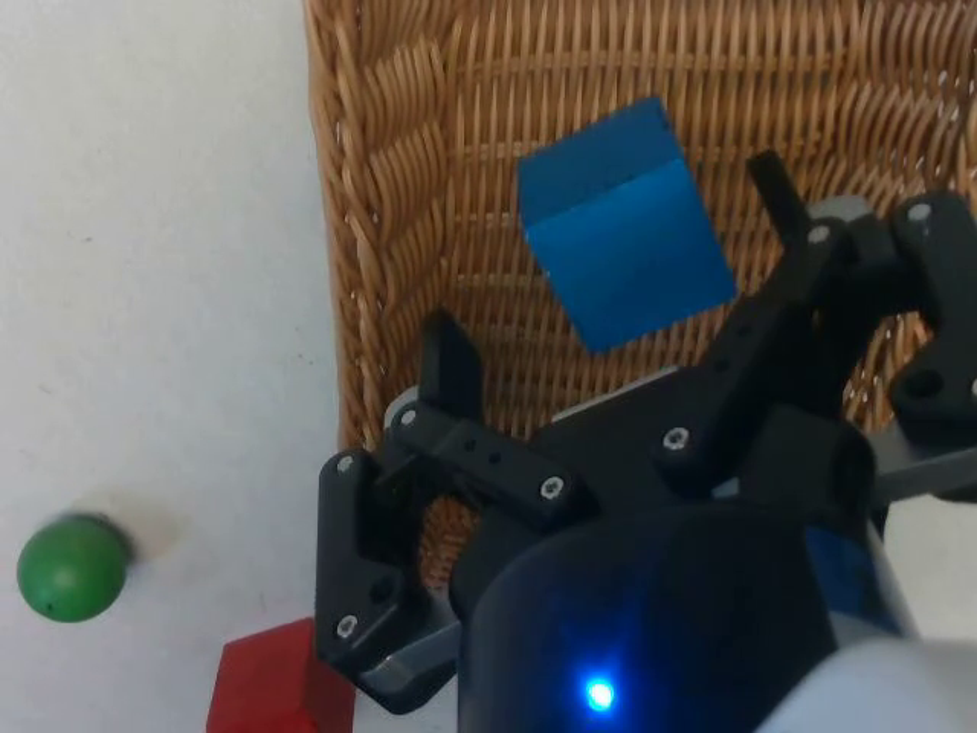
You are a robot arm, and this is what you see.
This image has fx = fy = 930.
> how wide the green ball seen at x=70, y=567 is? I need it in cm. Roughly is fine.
about 4 centimeters
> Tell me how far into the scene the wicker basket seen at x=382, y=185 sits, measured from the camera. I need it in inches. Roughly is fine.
about 11 inches
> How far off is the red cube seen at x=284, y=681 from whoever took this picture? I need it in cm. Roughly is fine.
about 43 centimeters
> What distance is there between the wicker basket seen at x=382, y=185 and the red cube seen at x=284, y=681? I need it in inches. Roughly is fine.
about 10 inches
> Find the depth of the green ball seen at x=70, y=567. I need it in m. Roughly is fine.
about 0.38 meters
